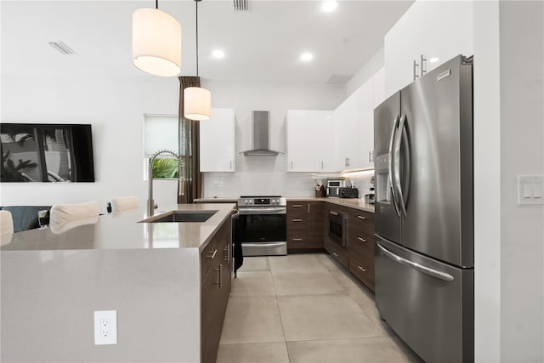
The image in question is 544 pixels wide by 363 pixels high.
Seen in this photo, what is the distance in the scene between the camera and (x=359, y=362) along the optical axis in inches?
65.7

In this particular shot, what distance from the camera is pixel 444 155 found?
4.64ft

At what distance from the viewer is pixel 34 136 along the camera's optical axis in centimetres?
444

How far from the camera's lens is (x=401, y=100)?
5.83 ft

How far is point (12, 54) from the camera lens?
3.82 metres

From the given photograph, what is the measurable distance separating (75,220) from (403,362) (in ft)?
7.56

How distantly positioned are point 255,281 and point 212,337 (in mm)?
1718

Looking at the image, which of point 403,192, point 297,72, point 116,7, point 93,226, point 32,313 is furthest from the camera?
point 297,72

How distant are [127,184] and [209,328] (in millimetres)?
4127

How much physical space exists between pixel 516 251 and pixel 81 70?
5.70 meters

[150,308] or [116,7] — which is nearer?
[150,308]

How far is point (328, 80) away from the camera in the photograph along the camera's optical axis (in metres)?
4.77

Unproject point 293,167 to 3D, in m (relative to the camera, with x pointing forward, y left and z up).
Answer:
(4.60, -0.38, 0.25)

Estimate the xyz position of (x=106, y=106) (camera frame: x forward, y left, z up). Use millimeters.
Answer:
(4605, 2890, 1308)

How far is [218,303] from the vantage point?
162 centimetres

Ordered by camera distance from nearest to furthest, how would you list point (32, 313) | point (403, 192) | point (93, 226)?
point (32, 313)
point (93, 226)
point (403, 192)

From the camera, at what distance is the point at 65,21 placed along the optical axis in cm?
307

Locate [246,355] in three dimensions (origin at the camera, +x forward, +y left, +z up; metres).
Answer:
(1.74, 0.17, -1.15)

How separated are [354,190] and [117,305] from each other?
12.7 feet

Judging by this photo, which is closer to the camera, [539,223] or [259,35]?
[539,223]

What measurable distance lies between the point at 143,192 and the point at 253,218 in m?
2.09

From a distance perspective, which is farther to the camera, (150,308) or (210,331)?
(210,331)

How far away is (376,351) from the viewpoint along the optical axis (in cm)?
177
